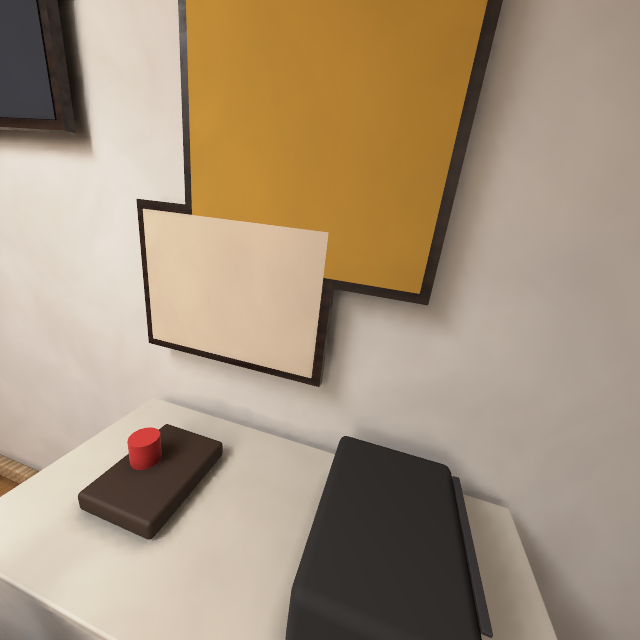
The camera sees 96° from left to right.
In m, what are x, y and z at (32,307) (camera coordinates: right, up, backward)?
(-1.190, 0.052, -1.183)

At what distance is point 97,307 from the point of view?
1.08 metres

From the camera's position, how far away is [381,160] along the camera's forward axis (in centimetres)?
61.2

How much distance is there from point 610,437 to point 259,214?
1034 mm

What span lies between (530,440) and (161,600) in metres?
0.90

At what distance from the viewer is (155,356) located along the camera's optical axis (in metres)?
1.06

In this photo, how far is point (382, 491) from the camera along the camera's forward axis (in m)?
0.60

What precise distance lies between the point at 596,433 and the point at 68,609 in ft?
3.81

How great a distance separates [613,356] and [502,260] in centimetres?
33.5

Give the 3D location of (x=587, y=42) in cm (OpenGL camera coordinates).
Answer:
(49.6, 51.4, -53.0)

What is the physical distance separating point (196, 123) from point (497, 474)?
1.23 meters

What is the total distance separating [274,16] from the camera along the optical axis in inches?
23.33

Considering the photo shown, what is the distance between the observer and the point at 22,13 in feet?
2.45

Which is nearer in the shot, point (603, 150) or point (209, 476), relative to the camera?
point (603, 150)

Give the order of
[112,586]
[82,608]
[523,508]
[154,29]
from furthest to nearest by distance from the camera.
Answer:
[523,508], [154,29], [112,586], [82,608]

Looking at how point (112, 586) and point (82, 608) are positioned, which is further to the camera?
point (112, 586)

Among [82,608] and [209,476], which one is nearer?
[82,608]

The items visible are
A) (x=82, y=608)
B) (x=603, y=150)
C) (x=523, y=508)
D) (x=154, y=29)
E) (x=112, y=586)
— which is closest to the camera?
(x=82, y=608)

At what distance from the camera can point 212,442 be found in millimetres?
809

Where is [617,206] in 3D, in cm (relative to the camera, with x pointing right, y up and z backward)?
(60.6, 23.1, -58.3)

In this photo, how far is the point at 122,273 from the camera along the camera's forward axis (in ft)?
3.27

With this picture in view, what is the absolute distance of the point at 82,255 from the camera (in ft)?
3.37

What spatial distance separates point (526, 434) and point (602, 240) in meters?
0.50
